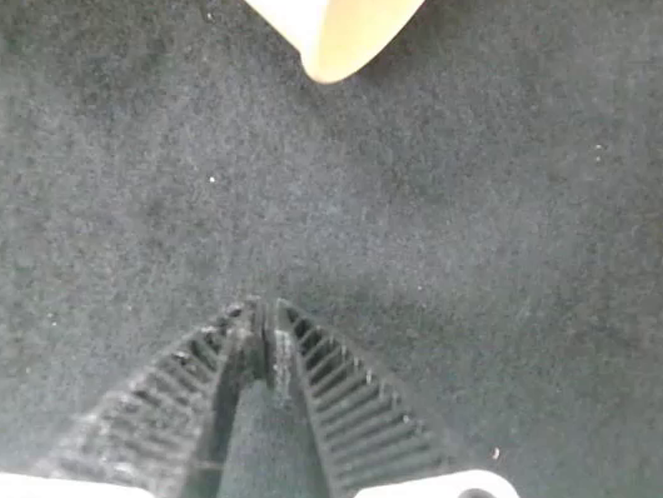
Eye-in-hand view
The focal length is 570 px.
The scene depth at pixel (229, 43) is 15 cm.
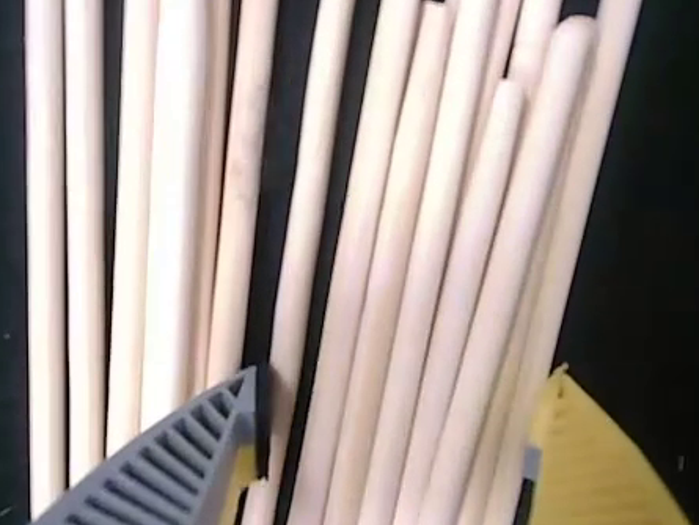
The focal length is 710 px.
The scene depth at pixel (596, 497) is 10 cm.
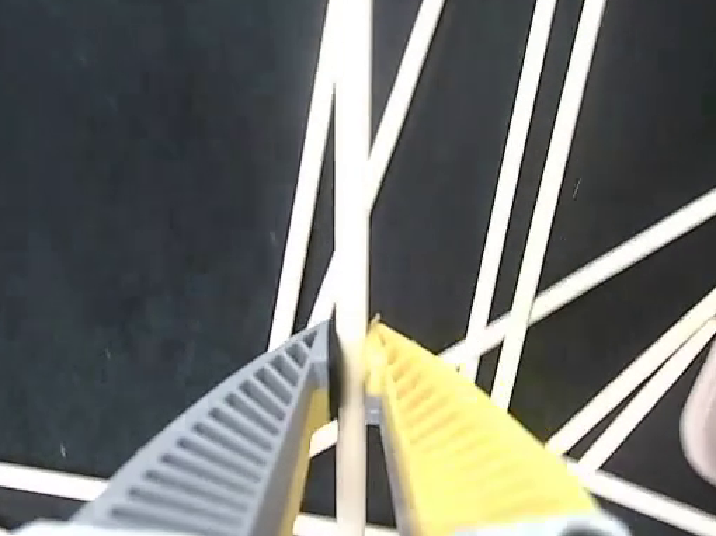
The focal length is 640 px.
The scene depth at pixel (72, 244) is 21 cm.
